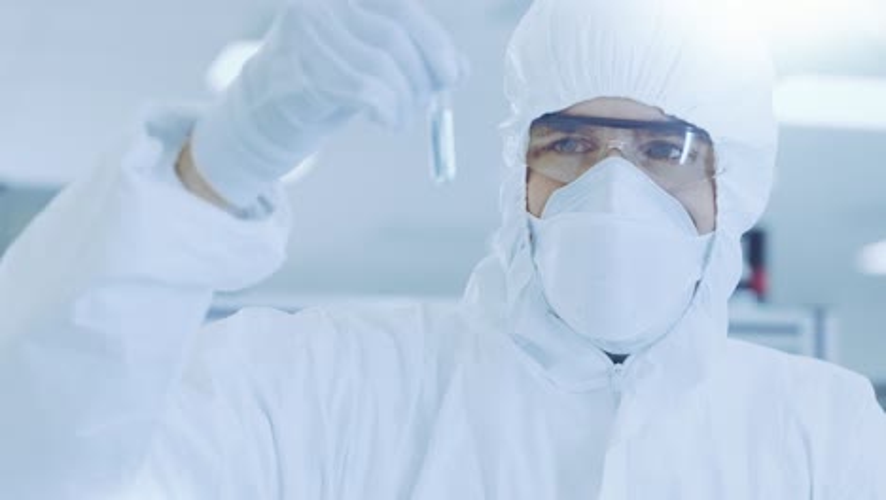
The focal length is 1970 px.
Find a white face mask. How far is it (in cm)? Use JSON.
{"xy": [618, 256], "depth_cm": 152.4}
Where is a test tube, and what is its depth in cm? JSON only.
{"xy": [442, 139], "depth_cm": 132.1}
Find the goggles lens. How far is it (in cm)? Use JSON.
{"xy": [629, 139], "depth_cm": 155.1}
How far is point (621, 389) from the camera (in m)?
1.570
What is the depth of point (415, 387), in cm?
154.5
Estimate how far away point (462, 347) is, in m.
1.592
